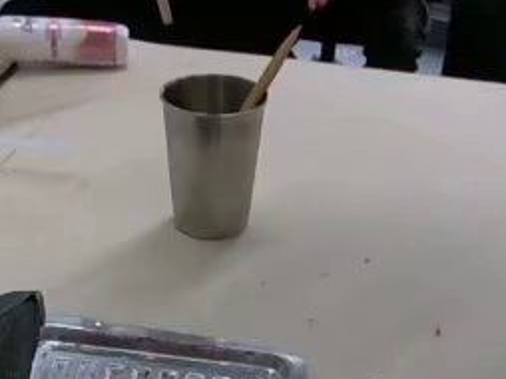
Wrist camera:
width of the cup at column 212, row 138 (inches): 1.9
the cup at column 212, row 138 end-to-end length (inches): 3.8
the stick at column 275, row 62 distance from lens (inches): 17.6
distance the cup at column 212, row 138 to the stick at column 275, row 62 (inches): 2.5
